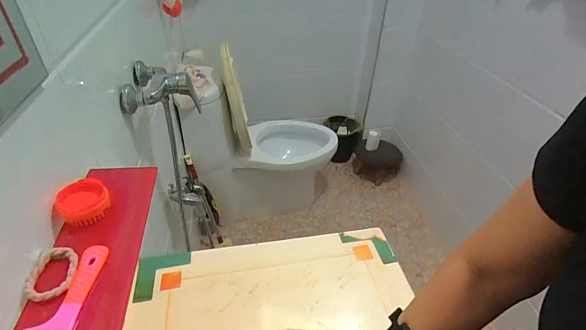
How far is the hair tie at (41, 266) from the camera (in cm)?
36.1
